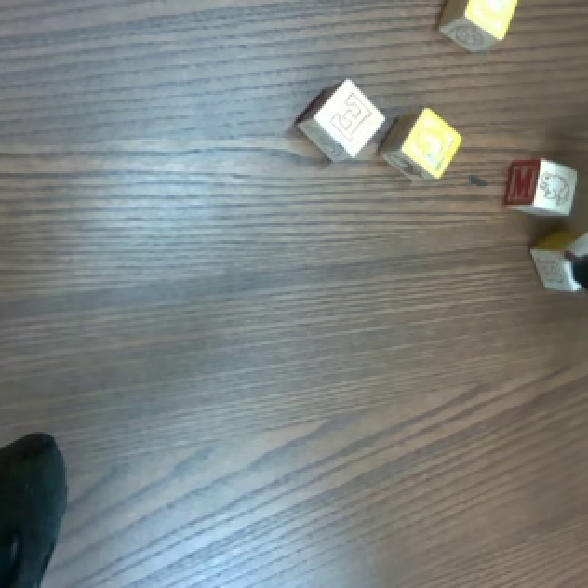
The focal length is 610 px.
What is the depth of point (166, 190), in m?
0.309
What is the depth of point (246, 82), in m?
0.323
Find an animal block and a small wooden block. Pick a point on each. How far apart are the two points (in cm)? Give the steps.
Animal block: at (481, 10), depth ~ 34.7 cm
Small wooden block: at (542, 185), depth ~ 37.2 cm
Gap across the image ~ 10.7 cm
Depth gap = 37.2 - 34.7 = 2.5 cm
Total distance = sqrt(gap across the image**2 + depth gap**2) = sqrt(10.7**2 + 2.5**2) = 11.0 cm
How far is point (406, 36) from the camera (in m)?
0.362
